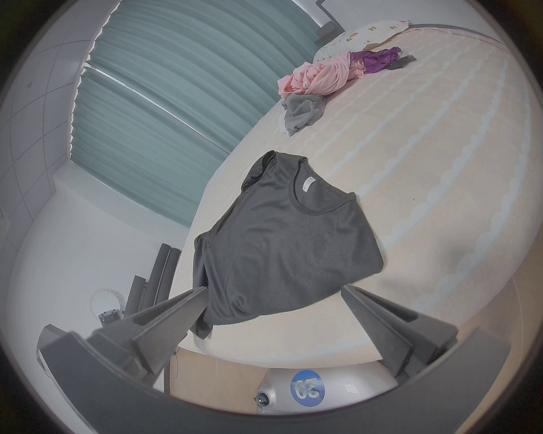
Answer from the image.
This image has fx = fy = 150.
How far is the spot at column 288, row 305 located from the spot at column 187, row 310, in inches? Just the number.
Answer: 6.0
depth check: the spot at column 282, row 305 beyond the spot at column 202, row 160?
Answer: no
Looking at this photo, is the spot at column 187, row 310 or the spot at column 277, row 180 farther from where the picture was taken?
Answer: spot at column 277, row 180
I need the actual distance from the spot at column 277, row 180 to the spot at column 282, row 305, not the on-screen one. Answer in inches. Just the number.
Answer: 11.1
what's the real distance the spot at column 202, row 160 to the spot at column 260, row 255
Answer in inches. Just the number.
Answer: 69.9
